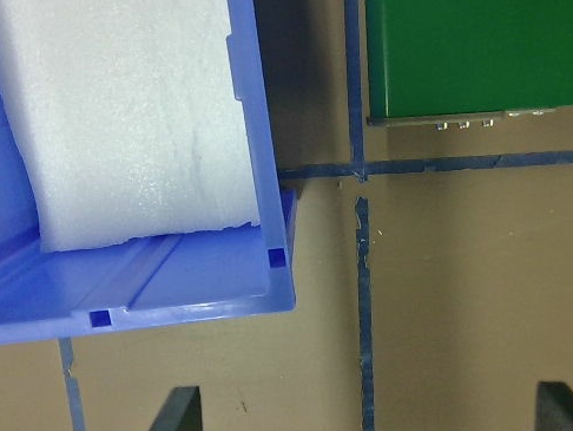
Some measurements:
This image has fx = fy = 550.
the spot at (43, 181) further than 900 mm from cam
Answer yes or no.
no

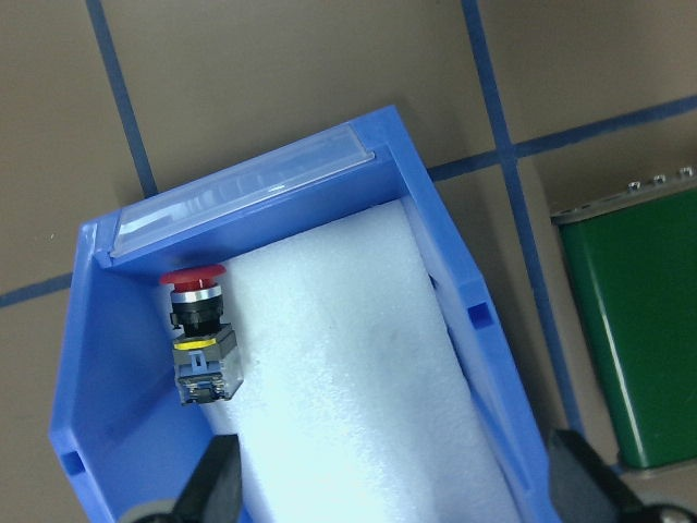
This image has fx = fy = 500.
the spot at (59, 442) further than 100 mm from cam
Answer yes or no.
yes

